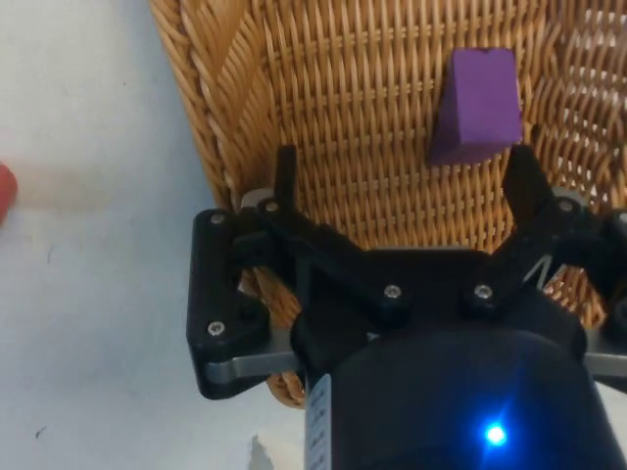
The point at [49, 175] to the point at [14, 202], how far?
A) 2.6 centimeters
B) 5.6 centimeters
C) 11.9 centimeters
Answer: A
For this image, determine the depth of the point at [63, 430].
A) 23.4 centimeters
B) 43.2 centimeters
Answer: B
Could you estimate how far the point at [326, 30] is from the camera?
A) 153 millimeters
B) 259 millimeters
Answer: B
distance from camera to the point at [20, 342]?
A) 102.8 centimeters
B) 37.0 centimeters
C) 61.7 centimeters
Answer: B
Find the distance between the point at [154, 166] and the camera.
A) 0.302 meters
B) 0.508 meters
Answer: A
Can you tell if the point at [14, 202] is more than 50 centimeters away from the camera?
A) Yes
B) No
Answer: B
